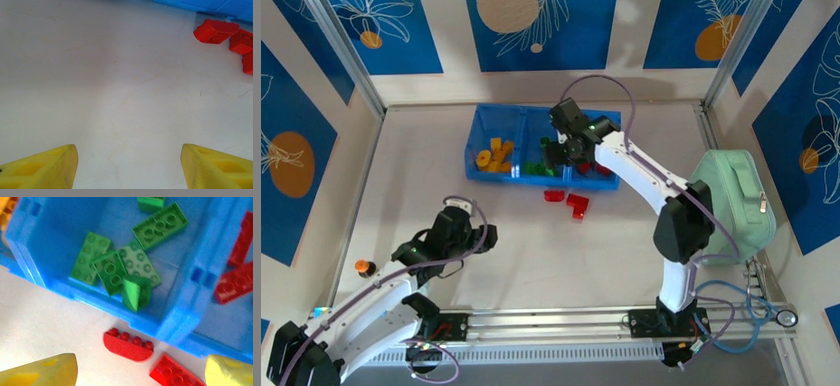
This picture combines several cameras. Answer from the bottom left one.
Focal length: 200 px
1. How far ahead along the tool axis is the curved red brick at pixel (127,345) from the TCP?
0.109m
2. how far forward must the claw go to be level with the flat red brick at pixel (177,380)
0.093m
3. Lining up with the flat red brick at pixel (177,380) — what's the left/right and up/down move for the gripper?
right 0.044m, down 0.127m
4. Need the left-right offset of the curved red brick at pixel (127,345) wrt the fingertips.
left 0.016m
